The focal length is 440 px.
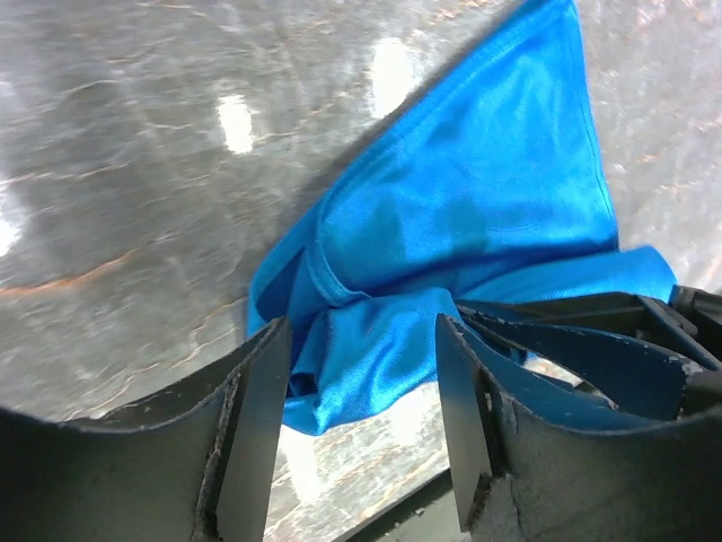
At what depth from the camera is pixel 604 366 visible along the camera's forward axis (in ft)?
0.44

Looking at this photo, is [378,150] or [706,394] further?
[378,150]

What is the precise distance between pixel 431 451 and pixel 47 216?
0.22m

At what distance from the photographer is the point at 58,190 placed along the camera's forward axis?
115 millimetres

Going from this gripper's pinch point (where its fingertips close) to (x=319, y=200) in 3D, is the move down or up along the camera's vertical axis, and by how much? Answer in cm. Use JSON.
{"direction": "up", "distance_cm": 4.4}

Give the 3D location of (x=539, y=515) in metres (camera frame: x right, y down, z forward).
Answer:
(0.026, 0.036, 0.065)

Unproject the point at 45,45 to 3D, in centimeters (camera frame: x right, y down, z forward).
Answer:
(-7.6, -5.4, 10.4)

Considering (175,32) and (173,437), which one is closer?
(173,437)

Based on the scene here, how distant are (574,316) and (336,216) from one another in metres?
0.10

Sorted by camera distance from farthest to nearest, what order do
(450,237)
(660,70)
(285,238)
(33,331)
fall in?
(660,70), (450,237), (285,238), (33,331)

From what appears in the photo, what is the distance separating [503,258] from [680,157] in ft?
0.59

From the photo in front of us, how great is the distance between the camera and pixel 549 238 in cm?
23.3

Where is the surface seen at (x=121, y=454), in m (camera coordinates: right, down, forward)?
(-0.027, 0.020, 0.047)

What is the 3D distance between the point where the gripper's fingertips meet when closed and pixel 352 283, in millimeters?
29

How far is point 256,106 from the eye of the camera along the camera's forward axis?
135 millimetres

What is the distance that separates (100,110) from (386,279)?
0.371 ft

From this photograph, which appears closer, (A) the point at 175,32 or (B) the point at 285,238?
(A) the point at 175,32

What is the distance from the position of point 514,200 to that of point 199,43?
0.503 ft

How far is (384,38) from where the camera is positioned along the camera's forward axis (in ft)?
0.49

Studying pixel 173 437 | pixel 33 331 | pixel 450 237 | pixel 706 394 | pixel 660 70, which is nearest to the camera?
pixel 173 437

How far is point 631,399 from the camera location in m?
0.12

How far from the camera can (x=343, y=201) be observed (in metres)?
0.16

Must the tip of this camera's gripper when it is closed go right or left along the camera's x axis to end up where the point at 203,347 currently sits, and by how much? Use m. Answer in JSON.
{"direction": "left", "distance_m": 0.056}

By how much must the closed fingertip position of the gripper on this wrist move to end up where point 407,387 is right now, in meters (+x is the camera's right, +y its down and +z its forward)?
(0.018, 0.027, 0.026)

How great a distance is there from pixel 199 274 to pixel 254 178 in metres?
0.04

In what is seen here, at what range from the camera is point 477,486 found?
0.312 feet

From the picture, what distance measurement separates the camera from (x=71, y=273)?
124 millimetres
